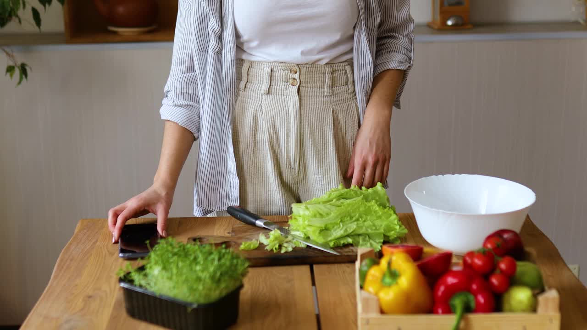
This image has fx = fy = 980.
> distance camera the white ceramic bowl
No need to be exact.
7 ft
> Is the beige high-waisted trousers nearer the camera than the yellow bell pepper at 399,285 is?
Nope
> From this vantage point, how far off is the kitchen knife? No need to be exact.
7 ft
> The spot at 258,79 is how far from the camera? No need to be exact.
7 ft
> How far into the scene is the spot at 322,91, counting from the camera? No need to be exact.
8 ft
